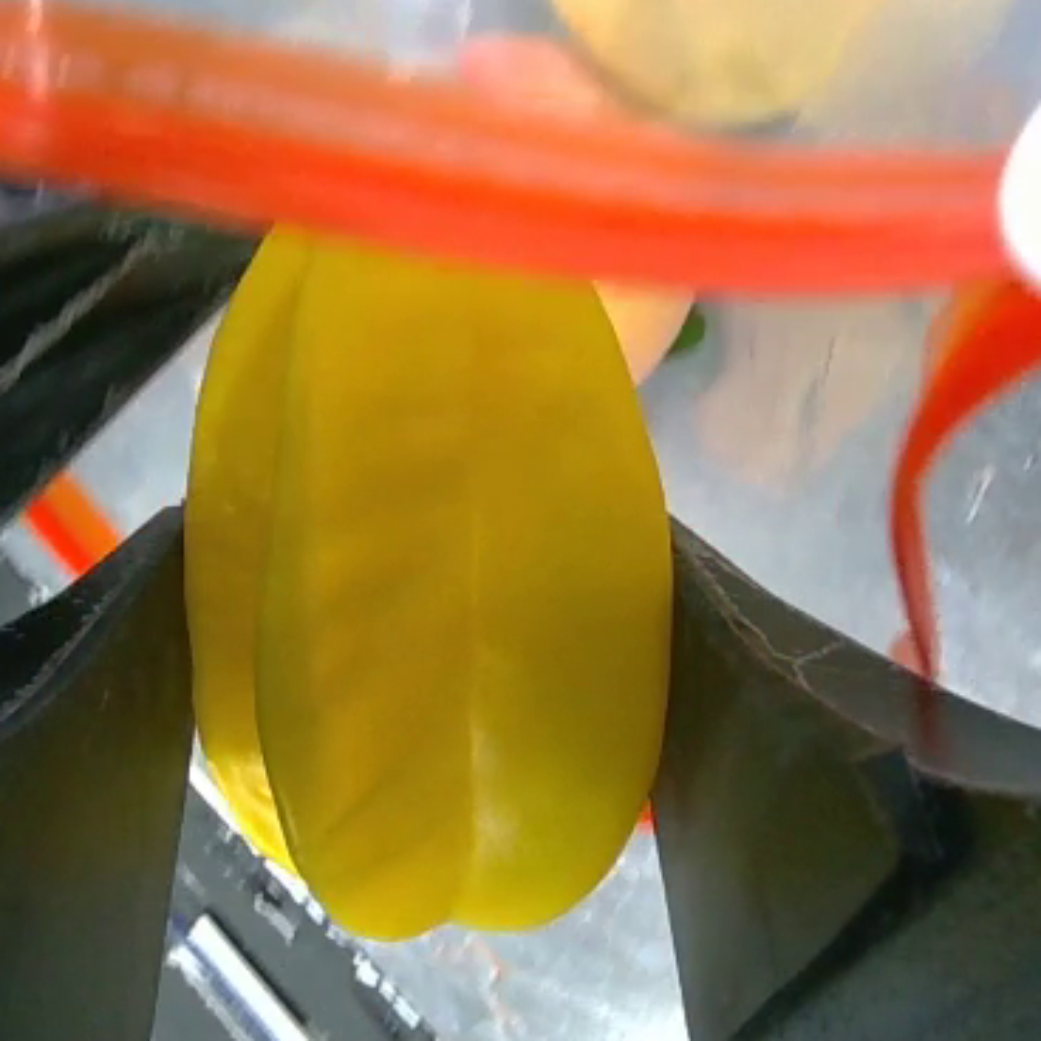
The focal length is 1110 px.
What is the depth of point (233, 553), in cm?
11.7
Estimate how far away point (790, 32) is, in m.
0.230
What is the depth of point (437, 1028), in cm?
33.5
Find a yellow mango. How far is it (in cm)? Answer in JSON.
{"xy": [428, 536], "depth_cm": 11.1}
